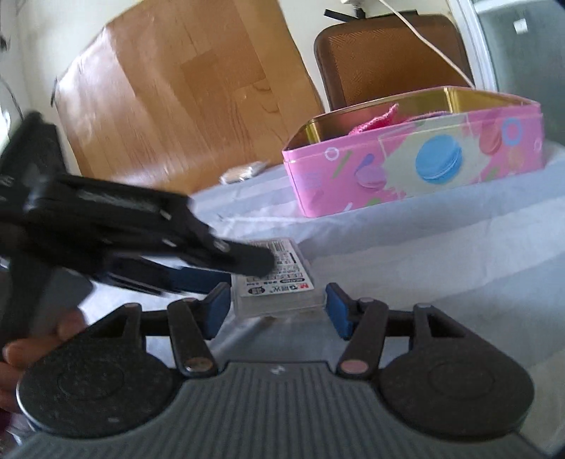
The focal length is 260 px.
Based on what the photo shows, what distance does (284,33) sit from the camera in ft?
1.45

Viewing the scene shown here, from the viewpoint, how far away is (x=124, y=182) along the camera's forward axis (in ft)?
2.17

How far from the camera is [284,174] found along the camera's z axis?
45.5 cm

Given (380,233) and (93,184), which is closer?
(93,184)

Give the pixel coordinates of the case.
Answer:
[279, 286]

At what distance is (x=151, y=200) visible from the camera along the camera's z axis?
0.268ft

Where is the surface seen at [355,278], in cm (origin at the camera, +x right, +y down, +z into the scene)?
(5.1, 3.2, 17.2)

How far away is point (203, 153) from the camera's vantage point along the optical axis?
0.60m

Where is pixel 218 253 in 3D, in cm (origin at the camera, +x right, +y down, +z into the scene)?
(-2.5, 0.9, 10.5)

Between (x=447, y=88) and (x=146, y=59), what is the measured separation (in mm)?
666

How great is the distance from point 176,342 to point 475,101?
48.1cm

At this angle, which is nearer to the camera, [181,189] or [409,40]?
[409,40]

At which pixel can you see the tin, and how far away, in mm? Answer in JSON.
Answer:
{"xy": [417, 170], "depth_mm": 203}

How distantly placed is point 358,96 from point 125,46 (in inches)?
23.03

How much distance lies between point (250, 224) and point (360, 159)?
0.15 metres

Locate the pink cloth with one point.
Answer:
(378, 122)

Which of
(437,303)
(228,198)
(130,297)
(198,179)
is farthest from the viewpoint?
(198,179)

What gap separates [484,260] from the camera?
132 millimetres

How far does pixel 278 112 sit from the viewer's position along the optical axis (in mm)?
539

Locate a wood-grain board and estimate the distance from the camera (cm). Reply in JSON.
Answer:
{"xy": [184, 92], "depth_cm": 52.4}

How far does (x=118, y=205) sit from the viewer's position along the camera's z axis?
0.08m
